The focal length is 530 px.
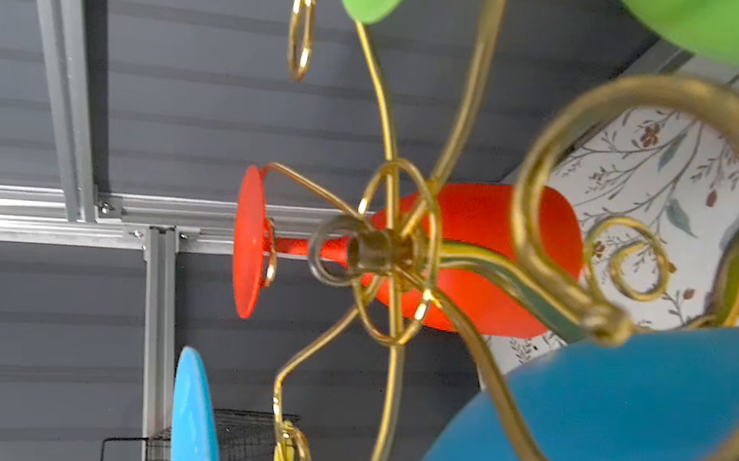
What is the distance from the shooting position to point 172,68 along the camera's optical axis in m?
0.438

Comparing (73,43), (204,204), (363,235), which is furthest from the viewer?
(204,204)

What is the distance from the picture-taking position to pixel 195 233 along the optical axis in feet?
1.998

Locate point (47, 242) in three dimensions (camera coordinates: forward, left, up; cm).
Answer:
(54.1, 36.5, -0.9)

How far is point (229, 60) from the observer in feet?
1.458

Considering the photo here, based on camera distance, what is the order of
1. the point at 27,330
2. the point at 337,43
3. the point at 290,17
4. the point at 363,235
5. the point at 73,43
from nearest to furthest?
1. the point at 363,235
2. the point at 73,43
3. the point at 290,17
4. the point at 337,43
5. the point at 27,330

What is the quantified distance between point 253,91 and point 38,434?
0.380m

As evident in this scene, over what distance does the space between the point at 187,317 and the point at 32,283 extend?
0.583 feet

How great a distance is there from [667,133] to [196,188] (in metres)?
0.423

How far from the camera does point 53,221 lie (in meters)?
0.536

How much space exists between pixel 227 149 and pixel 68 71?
185 mm

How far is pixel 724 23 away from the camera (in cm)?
17.7

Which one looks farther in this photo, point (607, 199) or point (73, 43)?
point (607, 199)

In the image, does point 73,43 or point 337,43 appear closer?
point 73,43

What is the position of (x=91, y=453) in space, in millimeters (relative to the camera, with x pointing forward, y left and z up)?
(470, 278, -211)

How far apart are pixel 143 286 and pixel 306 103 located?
0.265 metres

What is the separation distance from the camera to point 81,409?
19.05 inches

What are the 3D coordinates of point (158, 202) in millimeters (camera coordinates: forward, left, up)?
(587, 246, 32)

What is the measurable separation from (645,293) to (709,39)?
0.309 m

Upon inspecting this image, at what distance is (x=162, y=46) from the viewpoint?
1.362 ft

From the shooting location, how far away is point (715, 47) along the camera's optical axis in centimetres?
18.5

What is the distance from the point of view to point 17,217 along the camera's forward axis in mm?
521
